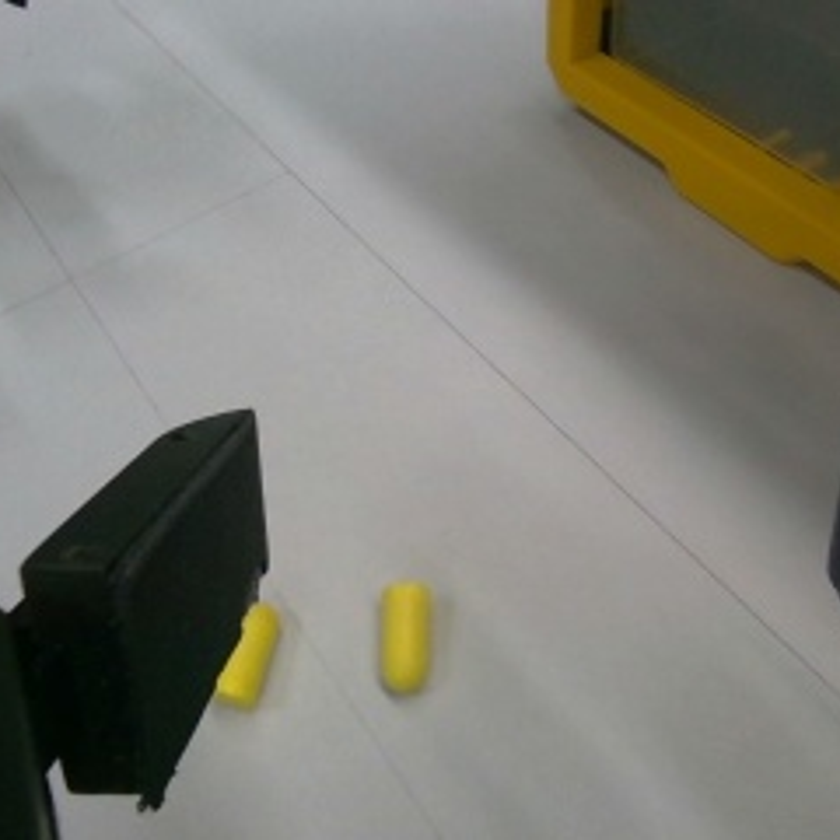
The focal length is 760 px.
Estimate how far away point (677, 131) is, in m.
0.268
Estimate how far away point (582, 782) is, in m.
0.172
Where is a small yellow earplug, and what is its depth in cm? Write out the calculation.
Pixel: (404, 600)
Edge pixels: (406, 582), (406, 694)
Size in the image = 694 - 582 = 112 px
True size ≈ 2.6 cm
Depth = focal length · true size / size in the image = 760 · 2.6 / 112 = 17.6 cm
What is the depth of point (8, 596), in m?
0.204
